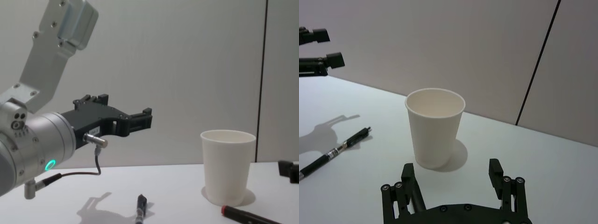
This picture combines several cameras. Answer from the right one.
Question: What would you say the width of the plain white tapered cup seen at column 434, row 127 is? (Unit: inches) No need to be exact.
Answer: around 3 in

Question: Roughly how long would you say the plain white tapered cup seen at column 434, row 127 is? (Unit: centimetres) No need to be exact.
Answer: around 13 cm

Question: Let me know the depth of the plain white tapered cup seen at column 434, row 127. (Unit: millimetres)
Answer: around 247 mm

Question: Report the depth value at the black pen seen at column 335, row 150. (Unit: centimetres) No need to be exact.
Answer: around 31 cm

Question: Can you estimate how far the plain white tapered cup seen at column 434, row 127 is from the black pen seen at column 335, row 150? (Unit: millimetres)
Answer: around 192 mm

